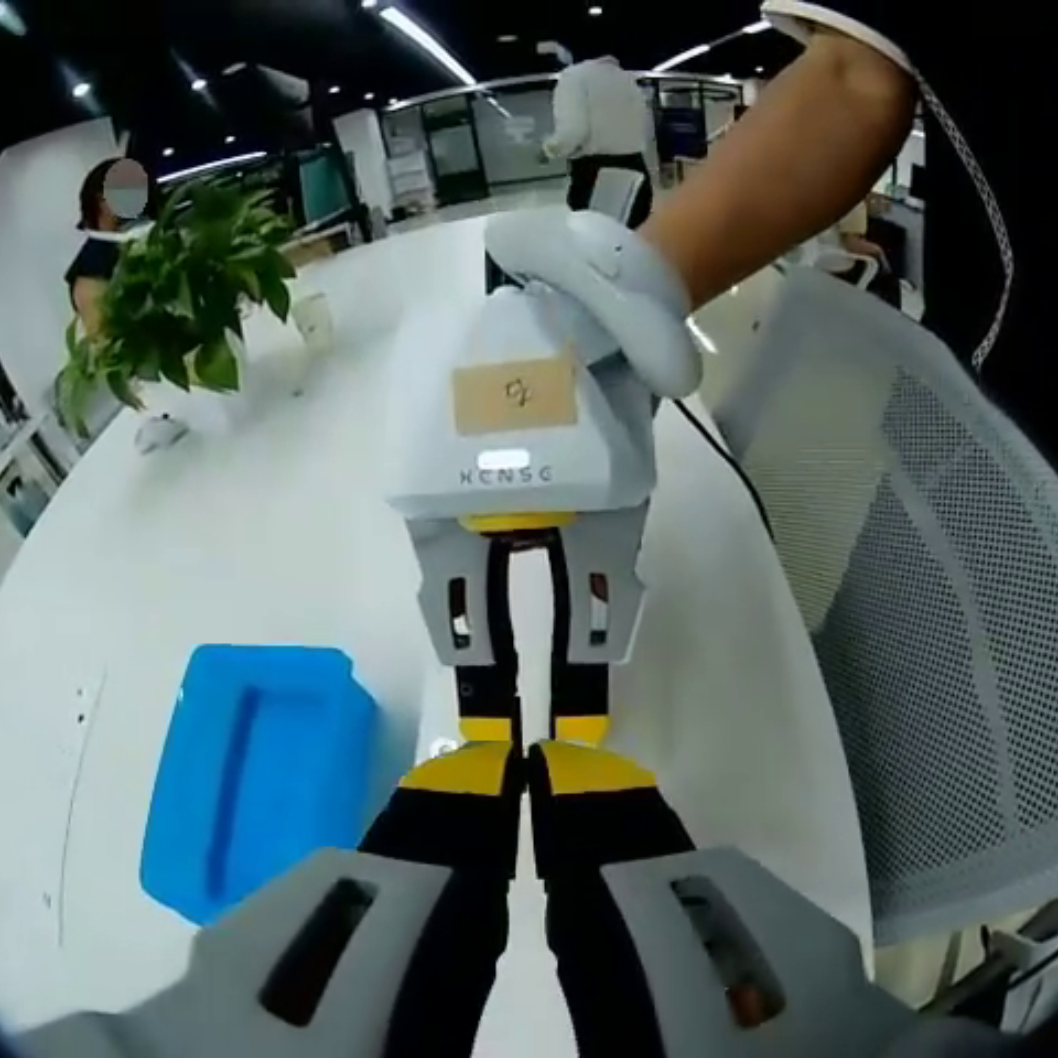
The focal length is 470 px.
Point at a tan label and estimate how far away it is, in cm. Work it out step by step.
Location: (525, 395)
Edge pixels: (455, 402), (573, 389)
Apparent size = sqrt((573 - 455)^2 + (402 - 389)^2) = 119 px
Physical size: about 2.4 cm
Depth = focal length * physical size / apparent size = 470 * 2.4 / 119 = 9.5 cm
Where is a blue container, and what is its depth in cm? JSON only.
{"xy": [261, 776], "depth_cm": 22.4}
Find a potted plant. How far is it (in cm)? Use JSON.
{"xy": [208, 263], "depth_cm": 38.4}
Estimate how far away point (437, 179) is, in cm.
501.3
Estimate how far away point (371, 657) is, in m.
0.280
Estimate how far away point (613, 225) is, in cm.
8.1
